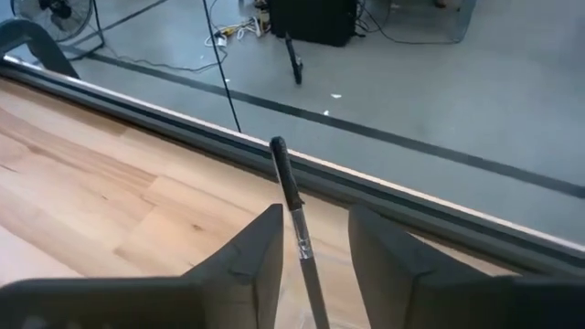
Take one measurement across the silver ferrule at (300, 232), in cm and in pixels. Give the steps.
Actual span ≈ 2.1 cm
Opposite edges: (296, 209), (306, 258)
Span in the image = sqrt((306 - 296)^2 + (258 - 209)^2) = 50 px
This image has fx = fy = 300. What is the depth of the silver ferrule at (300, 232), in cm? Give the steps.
Distance from the camera = focal length * actual span / span in the image = 300 * 2.1 / 50 = 12.6 cm
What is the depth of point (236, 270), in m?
0.059
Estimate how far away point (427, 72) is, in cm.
194.5
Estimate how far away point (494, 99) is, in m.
1.737
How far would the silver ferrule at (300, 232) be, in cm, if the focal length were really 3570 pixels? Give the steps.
Distance from the camera = focal length * actual span / span in the image = 3570 * 2.1 / 50 = 149.9 cm
